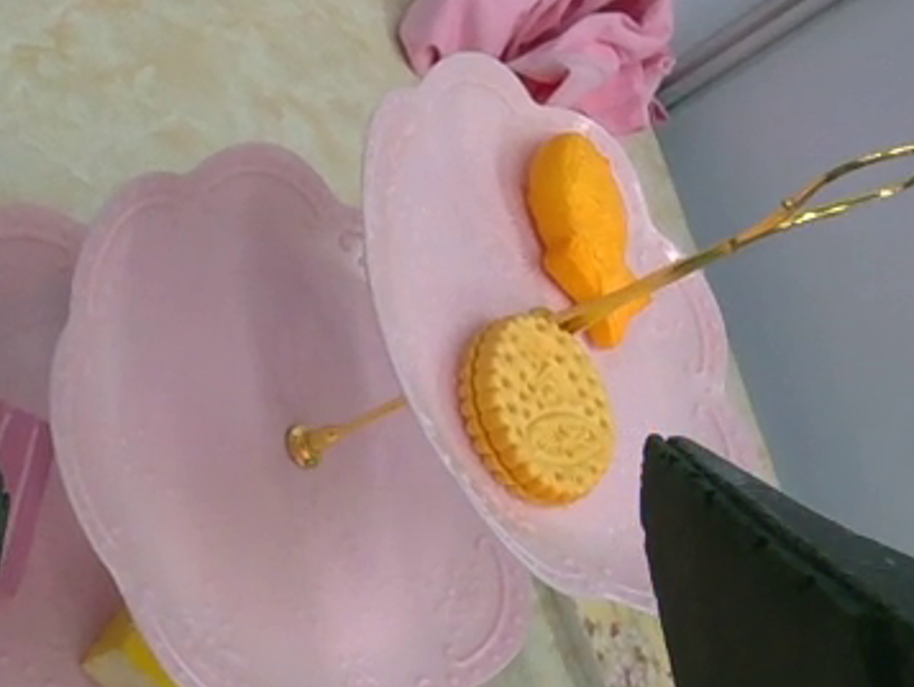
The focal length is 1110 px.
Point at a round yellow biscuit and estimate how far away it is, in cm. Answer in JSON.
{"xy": [531, 385], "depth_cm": 26.6}
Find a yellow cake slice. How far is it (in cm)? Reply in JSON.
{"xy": [124, 667], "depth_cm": 38.1}
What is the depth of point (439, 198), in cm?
28.4
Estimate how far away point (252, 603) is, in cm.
32.3
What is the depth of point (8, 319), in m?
0.425
